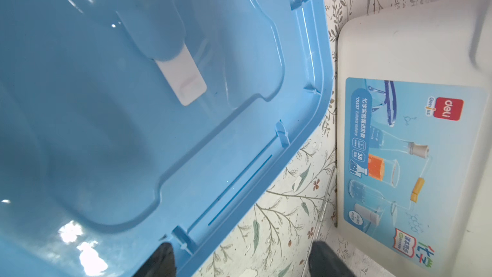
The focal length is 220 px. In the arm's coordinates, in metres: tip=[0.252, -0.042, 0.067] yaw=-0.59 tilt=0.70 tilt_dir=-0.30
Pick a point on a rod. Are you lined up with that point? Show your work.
Rod: at (319, 223)
Going straight down, the gripper lands at: (184, 194)
Gap right in the image ≈ 0.180 m
Gap up in the image ≈ -0.113 m
Image right, in the arm's axes = (cos(yaw), sin(yaw)) = (cos(-0.59), sin(-0.59)) = (0.831, -0.556)
Image up, in the arm's axes = (-sin(yaw), cos(yaw)) = (0.556, 0.831)
Move = gap right · image right + gap up · image up = 0.180 · (0.831, -0.556) + (-0.113) · (0.556, 0.831) = (0.087, -0.194) m
Goal = tip + move = (0.252, -0.042) + (0.087, -0.194) = (0.339, -0.236) m
Length of the move = √(0.087² + (-0.194)²) = 0.213 m
Lined up (within 0.02 m)? 0.213 ≥ 0.02, so no
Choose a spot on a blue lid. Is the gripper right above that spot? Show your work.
Blue lid: at (120, 105)
Going straight down, the gripper lands at: (184, 194)
Gap right in the image ≈ -0.028 m
Gap up in the image ≈ 0.057 m
Image right, in the arm's axes = (cos(yaw), sin(yaw)) = (cos(-0.59), sin(-0.59)) = (0.831, -0.556)
Image up, in the arm's axes = (-sin(yaw), cos(yaw)) = (0.556, 0.831)
Move = gap right · image right + gap up · image up = -0.028 · (0.831, -0.556) + 0.057 · (0.556, 0.831) = (0.008, 0.063) m
Goal = tip + move = (0.252, -0.042) + (0.008, 0.063) = (0.260, 0.021) m
Length of the move = √(0.008² + 0.063²) = 0.064 m
Lined up (within 0.02 m)? 0.064 ≥ 0.02, so no
